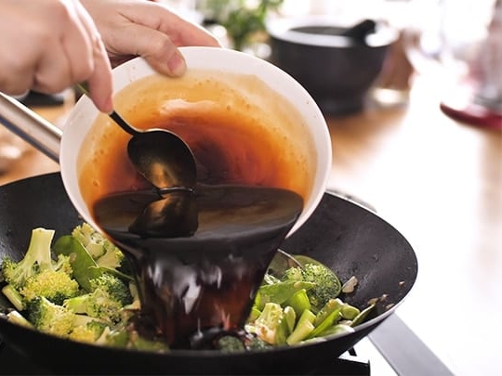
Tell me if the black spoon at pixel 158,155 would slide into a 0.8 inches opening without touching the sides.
No.
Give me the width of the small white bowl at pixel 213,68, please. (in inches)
6.8
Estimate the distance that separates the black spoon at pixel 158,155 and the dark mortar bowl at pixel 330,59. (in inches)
22.8
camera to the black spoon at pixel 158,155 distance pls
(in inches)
34.9
